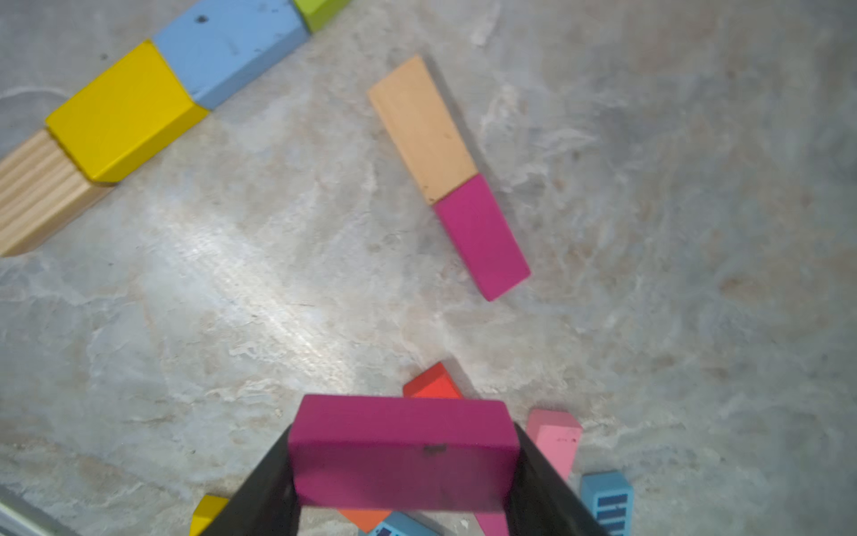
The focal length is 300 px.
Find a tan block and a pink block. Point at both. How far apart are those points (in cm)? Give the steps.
Tan block: at (406, 99), depth ≈ 14.8 cm
Pink block: at (468, 213), depth ≈ 16.1 cm
Offset in the image plane ≈ 6.0 cm
Depth offset = 16.1 − 14.8 = 1.3 cm
Straight-line distance = √(offset in the image plane² + depth offset²) = √(6.0² + 1.3²) = 6.1 cm
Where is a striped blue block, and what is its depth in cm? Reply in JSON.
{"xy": [227, 39], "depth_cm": 13.5}
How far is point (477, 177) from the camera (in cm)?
15.8
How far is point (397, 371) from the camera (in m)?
0.191
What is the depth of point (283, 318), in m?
0.178
